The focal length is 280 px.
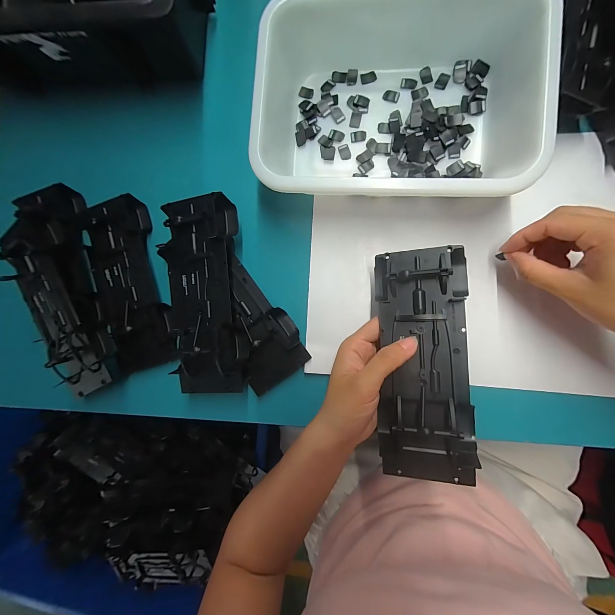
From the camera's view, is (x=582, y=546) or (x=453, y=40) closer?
(x=453, y=40)

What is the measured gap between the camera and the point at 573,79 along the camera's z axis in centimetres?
22.7

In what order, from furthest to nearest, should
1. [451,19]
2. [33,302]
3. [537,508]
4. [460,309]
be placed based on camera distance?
1. [537,508]
2. [33,302]
3. [451,19]
4. [460,309]

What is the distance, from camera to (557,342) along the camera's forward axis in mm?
265

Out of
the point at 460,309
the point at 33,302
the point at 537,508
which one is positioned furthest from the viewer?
the point at 537,508

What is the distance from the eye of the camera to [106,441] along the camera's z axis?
19.91 inches

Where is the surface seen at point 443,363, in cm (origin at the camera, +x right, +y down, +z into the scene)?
(11.2, 4.6, 22.6)

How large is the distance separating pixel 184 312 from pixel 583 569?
0.54 meters

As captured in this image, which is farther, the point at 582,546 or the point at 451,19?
the point at 582,546

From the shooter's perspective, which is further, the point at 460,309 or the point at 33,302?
the point at 33,302

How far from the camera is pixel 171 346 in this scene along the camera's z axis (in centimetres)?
31.9

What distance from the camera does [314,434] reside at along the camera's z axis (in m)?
0.25

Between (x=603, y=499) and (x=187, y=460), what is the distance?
687mm

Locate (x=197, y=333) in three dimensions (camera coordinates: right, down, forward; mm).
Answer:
(-107, 26, 267)

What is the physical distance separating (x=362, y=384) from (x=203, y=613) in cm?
26.8

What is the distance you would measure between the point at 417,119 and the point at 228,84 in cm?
22.6

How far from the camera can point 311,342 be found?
297 mm

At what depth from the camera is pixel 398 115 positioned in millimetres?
289

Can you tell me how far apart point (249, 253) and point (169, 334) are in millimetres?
130

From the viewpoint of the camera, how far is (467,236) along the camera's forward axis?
0.28 metres

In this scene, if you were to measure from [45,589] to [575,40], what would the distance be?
1144mm

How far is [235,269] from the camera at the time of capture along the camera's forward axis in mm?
289

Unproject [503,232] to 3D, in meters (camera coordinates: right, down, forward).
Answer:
(0.196, -0.075, 0.275)
